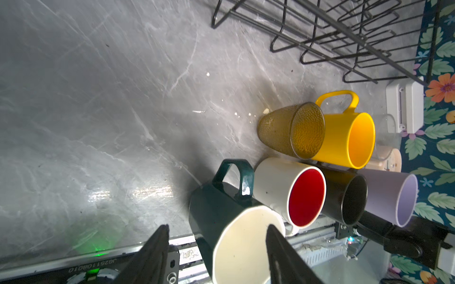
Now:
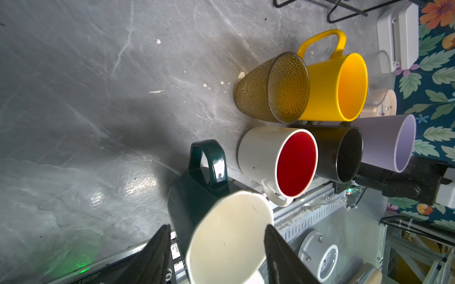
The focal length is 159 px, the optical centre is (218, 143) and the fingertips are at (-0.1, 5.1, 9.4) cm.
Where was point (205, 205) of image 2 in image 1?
[233, 211]
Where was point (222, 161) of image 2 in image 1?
[251, 178]
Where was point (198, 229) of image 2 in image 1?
[225, 232]
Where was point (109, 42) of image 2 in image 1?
[173, 68]
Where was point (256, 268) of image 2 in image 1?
[262, 282]
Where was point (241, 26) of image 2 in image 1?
[272, 73]
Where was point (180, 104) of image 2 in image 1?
[213, 125]
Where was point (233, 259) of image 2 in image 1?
[242, 270]
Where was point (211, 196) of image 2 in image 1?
[236, 205]
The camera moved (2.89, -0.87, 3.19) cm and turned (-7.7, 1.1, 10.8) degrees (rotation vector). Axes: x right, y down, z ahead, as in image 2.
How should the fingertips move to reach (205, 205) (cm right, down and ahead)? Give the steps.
In image 1: (233, 211)
Lens distortion: small
Without the rotation = (233, 211) rotated by (7.7, -1.1, -10.8) degrees = (239, 183)
Shift in x = 239 − 205 = 34 px
Pixels from centre = 239 − 218 = 21 px
Depth = (focal length × move right − pixels from centre × move ahead) ÷ shift = (159 × 2.89 − 21 × 3.19) ÷ 34 = (459.51 − 66.99) ÷ 34 = 392.52 ÷ 34 = 11.5 cm
Right of the camera ≈ -0.9 cm
Down from the camera ≈ 4.2 cm
Offset = (right, down, depth) − fingertips = (-0.9, 4.2, 11.5) − (-0.1, 5.1, 9.4) = (-0.8, -0.9, 2.1) cm
Would the fingertips close on that exact spot? no
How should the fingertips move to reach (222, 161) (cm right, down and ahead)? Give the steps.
In image 1: (251, 178)
Lens distortion: small
Without the rotation = (251, 178) rotated by (7.7, -1.1, -10.8) degrees = (251, 150)
Shift in x = 251 − 222 = 29 px
Pixels from centre = 251 − 218 = 33 px
Depth = (focal length × move right − pixels from centre × move ahead) ÷ shift = (159 × 2.89 − 33 × 3.19) ÷ 29 = (459.51 − 105.27) ÷ 29 = 354.24 ÷ 29 = 12.2 cm
Right of the camera = (x − centre x) × depth ÷ focal length = (222 − 218) × 12.2 ÷ 159 = 0.3 cm
Down from the camera = (y − centre y) × depth ÷ focal length = (161 − 143) × 12.2 ÷ 159 = 1.4 cm
Offset = (right, down, depth) − fingertips = (0.3, 1.4, 12.2) − (-0.1, 5.1, 9.4) = (0.4, -3.7, 2.8) cm
Would the fingertips close on that exact spot? no
